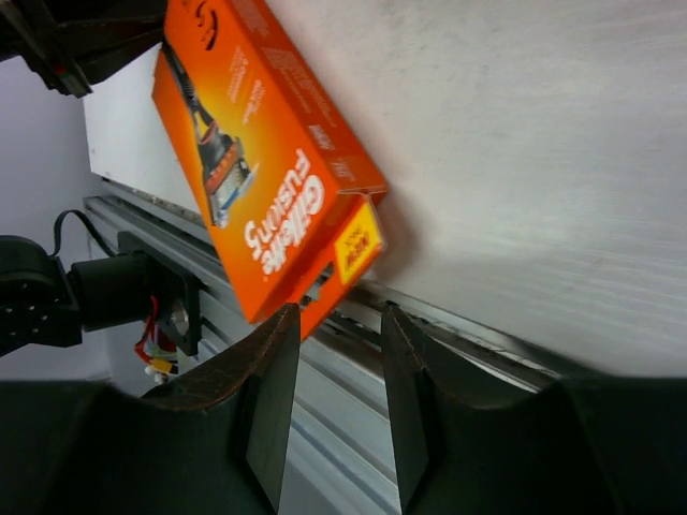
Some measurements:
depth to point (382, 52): 15 centimetres
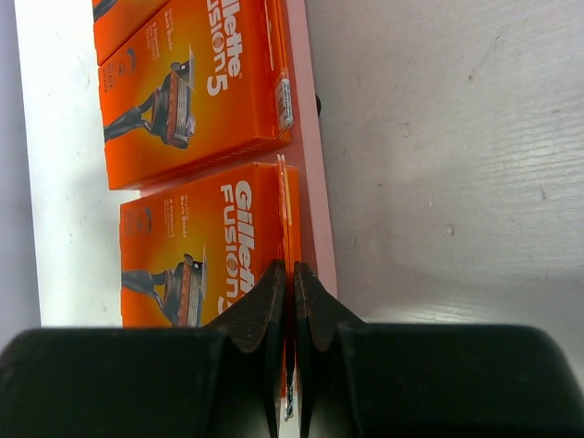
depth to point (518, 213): 15 centimetres
